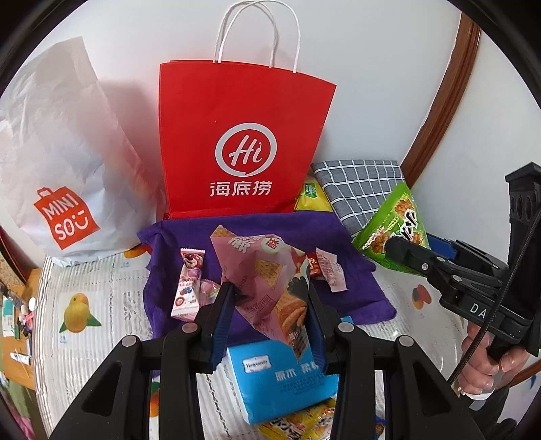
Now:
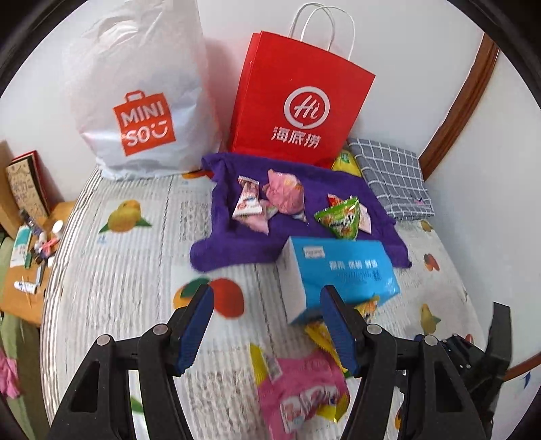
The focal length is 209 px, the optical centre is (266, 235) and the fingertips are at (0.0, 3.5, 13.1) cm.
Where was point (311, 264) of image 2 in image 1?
[254, 377]
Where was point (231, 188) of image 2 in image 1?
[172, 268]
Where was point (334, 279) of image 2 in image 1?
[282, 390]
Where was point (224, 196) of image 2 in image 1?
[158, 288]
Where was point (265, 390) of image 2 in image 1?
out of view
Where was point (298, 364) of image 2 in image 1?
out of view
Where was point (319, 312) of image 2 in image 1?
[271, 414]
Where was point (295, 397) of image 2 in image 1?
out of view
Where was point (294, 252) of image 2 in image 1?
[233, 367]
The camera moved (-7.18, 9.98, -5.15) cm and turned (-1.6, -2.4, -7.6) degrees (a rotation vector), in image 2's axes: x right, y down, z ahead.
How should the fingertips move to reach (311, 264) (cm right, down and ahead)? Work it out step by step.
In image 1: (254, 377)
Lens distortion: too large to triangulate
Depth ≈ 22.0 cm
Right of the camera ≈ 4.9 cm
Down from the camera ≈ 3.1 cm
Offset = (right, down, depth) - fingertips = (4.9, 3.1, 22.0) - (0.0, 3.5, 13.1) = (4.9, -0.4, 8.9) cm
Would the fingertips close on that exact spot? no
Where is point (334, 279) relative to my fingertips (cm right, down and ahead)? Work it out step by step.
In image 1: (282, 390)
Lens distortion: too large to triangulate
Depth ≈ 21.5 cm
Right of the camera ≈ 7.4 cm
Down from the camera ≈ 4.8 cm
Offset = (right, down, depth) - fingertips = (7.4, 4.8, 21.5) - (0.0, 3.5, 13.1) = (7.4, 1.3, 8.4) cm
Would the fingertips close on that exact spot? no
